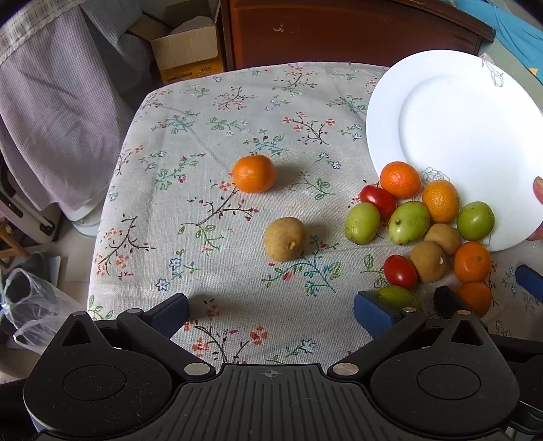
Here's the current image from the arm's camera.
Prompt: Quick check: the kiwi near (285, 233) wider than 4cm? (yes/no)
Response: no

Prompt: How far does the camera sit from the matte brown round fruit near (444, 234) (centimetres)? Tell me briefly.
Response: 15.4cm, roughly.

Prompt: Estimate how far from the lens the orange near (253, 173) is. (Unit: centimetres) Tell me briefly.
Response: Its depth is about 18.2cm.

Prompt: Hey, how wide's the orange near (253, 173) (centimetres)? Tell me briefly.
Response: Close to 3.3cm.

